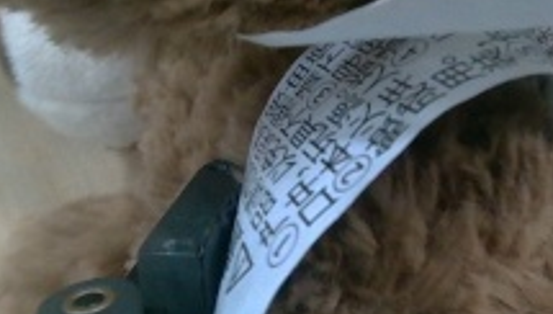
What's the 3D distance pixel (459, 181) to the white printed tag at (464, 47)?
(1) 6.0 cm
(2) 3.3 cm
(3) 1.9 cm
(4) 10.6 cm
3
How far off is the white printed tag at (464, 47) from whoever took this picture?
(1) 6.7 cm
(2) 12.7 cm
1
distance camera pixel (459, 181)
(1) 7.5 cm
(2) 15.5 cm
1
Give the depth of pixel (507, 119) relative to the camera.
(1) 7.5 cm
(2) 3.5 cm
1
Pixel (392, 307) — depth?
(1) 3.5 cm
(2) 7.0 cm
2
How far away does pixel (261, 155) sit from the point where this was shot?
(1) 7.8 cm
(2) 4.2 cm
1
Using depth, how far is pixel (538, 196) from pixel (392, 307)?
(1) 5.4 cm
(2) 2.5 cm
2
